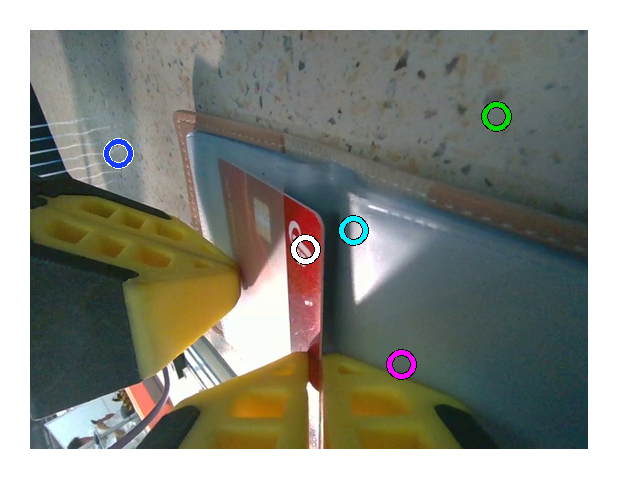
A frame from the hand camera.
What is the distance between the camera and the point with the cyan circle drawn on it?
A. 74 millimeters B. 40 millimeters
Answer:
A.
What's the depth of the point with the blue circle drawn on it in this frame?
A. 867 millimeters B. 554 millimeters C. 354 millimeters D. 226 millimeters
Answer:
D.
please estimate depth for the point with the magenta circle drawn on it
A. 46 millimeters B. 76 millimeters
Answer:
B.
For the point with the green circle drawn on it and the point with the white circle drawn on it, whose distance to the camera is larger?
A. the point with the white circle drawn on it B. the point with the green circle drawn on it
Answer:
A.
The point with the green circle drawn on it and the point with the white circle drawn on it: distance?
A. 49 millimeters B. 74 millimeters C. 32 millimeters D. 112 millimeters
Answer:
A.
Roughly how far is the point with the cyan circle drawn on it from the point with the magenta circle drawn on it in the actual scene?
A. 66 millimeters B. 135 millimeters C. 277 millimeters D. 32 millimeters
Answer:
D.
